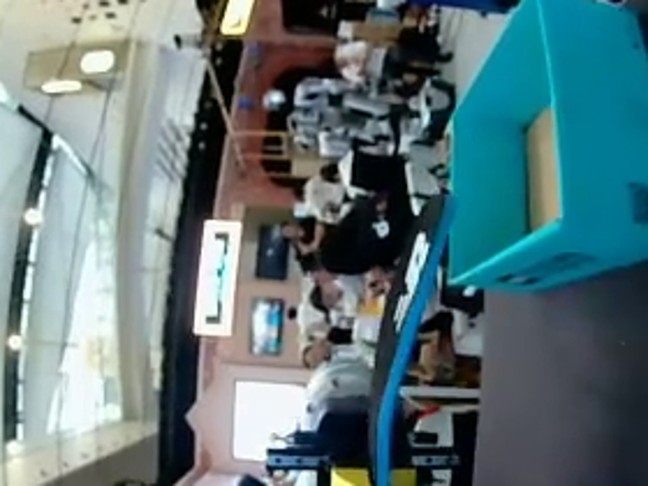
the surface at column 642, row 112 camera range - 16.6 in.
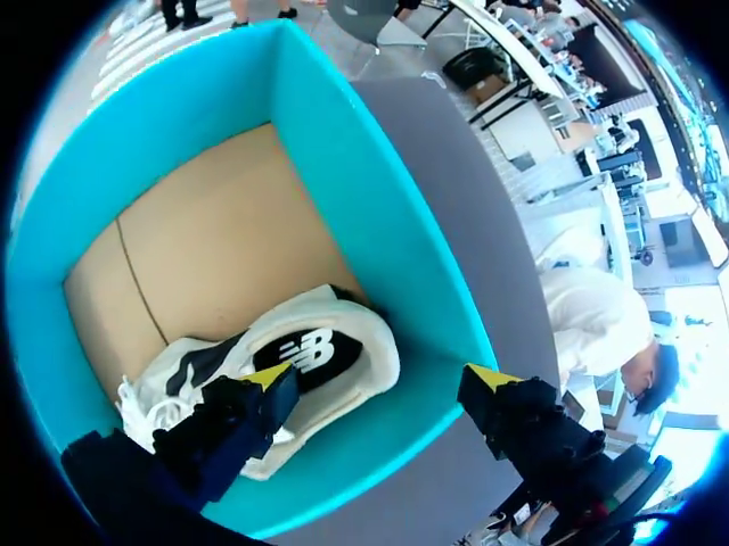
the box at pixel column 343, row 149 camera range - 5.3 in.
